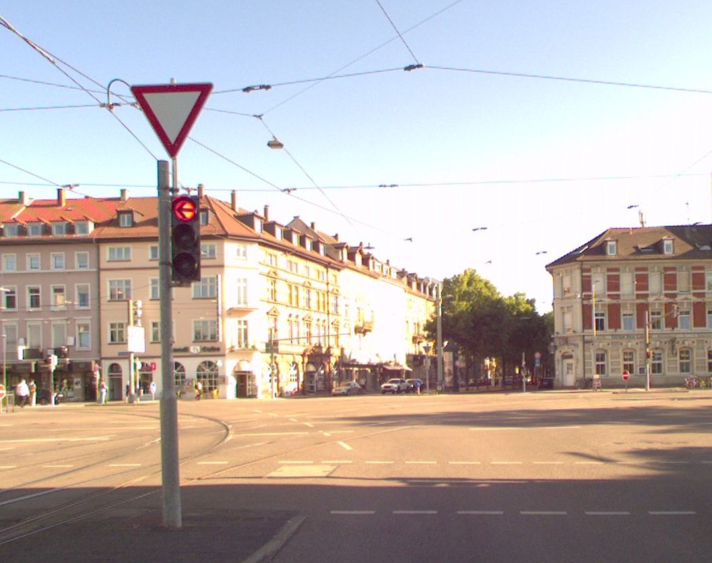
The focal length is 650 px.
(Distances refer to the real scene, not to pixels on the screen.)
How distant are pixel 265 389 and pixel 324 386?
42.3 ft

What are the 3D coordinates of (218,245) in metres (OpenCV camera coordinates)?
(-11.86, -2.95, 60.60)

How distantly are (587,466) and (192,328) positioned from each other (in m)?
53.4

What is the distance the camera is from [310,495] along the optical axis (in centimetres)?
772

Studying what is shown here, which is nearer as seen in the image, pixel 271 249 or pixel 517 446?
pixel 517 446

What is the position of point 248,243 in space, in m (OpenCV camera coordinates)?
(-9.33, -3.12, 61.45)

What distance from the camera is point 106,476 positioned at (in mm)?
10069

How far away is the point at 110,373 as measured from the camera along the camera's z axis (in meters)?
61.1

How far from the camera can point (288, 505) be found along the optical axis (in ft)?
23.4

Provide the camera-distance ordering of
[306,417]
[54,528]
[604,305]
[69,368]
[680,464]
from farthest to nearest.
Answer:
1. [69,368]
2. [604,305]
3. [306,417]
4. [680,464]
5. [54,528]

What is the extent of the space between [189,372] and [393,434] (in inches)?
1857

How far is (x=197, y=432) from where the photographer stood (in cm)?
1753

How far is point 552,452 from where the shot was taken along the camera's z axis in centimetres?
1122

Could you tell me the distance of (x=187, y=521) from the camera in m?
6.45

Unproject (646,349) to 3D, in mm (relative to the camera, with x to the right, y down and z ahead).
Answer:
(23336, 5282, 49933)

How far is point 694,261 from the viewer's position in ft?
182

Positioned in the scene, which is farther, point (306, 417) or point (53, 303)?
point (53, 303)

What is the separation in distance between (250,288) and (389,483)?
175 feet

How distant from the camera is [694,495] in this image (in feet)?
23.8

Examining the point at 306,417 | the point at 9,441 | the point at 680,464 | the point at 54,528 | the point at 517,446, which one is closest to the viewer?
the point at 54,528

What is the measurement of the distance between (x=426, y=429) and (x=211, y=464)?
6.93 m

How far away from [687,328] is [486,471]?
53.1 meters

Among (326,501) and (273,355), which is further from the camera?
(273,355)
